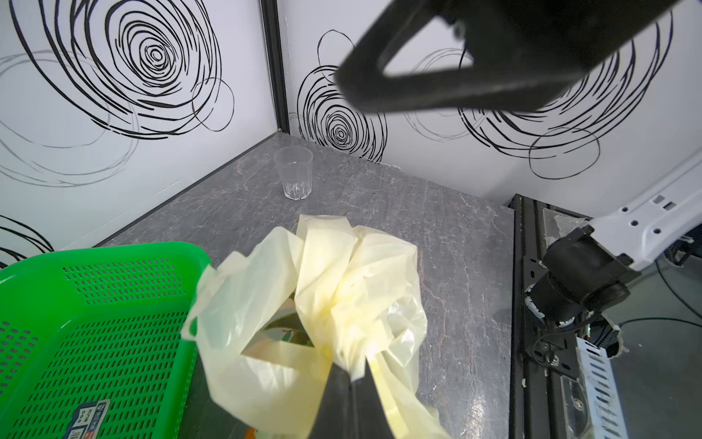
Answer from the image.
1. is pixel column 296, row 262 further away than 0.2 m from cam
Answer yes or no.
No
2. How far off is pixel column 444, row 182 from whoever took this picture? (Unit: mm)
I'd estimate 701 mm.
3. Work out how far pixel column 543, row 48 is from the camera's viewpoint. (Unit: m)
0.085 m.
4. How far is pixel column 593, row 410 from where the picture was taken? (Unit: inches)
Estimated at 12.6 in.
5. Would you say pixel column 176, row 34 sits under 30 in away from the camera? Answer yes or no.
Yes
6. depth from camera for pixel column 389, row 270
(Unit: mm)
I'd say 117 mm.
